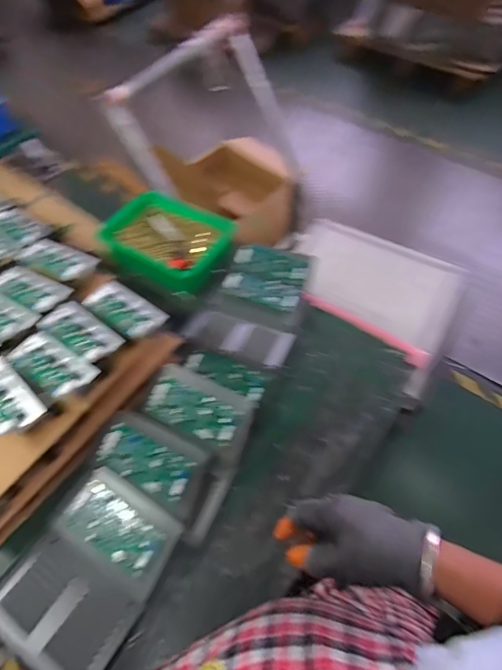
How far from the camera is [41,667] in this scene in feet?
1.570

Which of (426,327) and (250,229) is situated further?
(250,229)

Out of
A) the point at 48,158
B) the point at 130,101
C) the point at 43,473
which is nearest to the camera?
the point at 43,473

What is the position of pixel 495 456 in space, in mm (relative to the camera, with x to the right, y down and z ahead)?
(709, 352, 1164)

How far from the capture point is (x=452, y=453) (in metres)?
1.244

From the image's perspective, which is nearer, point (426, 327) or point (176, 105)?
point (426, 327)

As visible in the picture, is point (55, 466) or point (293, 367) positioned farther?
point (293, 367)

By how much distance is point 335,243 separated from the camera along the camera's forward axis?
1.655 metres

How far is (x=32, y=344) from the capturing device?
583 millimetres

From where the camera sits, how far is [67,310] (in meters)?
0.621

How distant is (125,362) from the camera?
61.9 cm

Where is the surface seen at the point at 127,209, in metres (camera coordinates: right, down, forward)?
(-0.276, -0.280, 0.892)

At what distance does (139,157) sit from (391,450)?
1228 millimetres

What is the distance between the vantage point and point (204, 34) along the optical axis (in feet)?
3.990

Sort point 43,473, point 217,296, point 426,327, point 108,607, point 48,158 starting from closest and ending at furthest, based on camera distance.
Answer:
point 108,607 → point 43,473 → point 217,296 → point 426,327 → point 48,158

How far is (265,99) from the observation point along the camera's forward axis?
1540 millimetres

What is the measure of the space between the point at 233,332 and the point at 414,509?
37.78 inches

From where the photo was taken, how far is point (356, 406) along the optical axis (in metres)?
0.686

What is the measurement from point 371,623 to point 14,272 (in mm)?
691

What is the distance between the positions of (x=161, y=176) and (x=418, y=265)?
98.9 centimetres

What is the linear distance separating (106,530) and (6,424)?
19.3 centimetres

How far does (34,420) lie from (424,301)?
1.367 meters

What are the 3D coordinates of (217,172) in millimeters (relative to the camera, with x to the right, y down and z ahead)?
(-158, -773, 1907)
